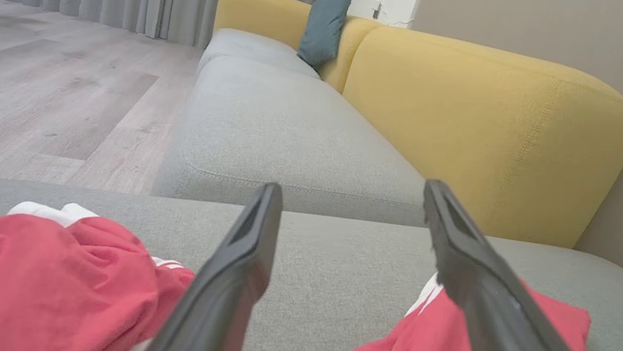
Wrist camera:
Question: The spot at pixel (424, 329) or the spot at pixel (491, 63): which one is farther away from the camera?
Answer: spot at pixel (491, 63)

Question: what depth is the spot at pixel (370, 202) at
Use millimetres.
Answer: 683

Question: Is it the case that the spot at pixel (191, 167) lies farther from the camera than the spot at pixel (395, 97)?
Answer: No

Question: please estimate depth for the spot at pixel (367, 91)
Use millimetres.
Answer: 1379

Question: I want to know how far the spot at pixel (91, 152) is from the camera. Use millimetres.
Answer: 1218

